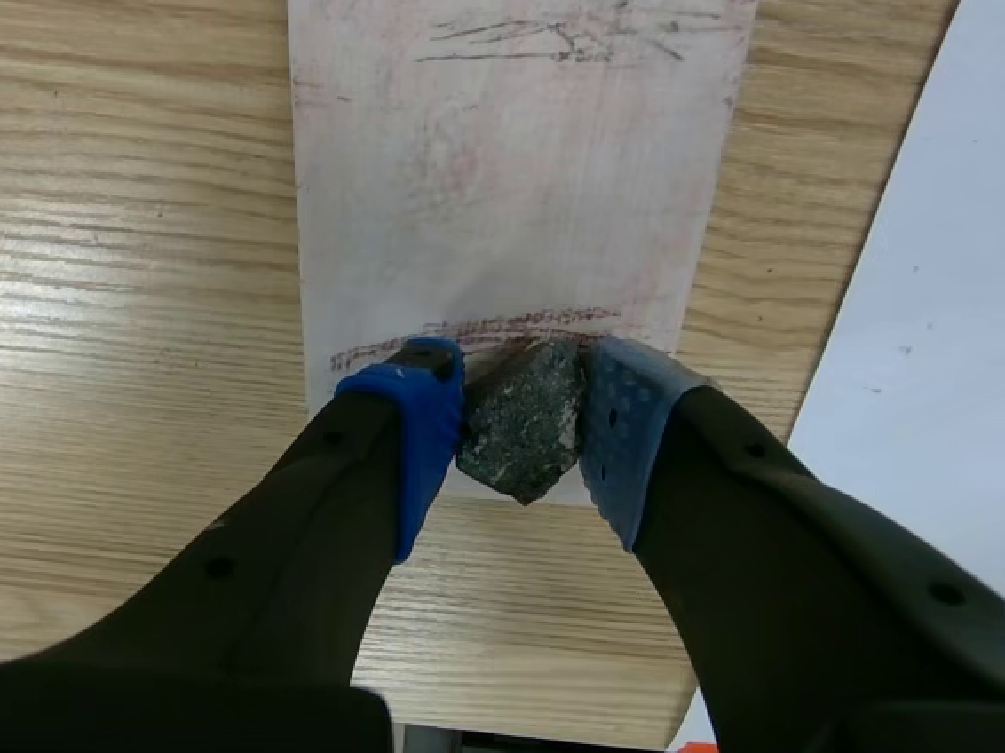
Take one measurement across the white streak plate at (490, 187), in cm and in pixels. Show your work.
Physical size ≈ 6.1 cm
Edge pixels: (295, 166), (720, 166)
Size in the image = 720 - 295 = 425 px
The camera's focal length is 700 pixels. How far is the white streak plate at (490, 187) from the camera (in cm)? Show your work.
Depth = focal length × physical size / size in the image = 700 × 6.1 / 425 = 10.0 cm
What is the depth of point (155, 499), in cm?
15.0
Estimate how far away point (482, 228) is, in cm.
10.3
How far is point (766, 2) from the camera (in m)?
0.099
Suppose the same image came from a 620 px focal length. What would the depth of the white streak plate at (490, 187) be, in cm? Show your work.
Depth = focal length × physical size / size in the image = 620 × 6.1 / 425 = 8.9 cm
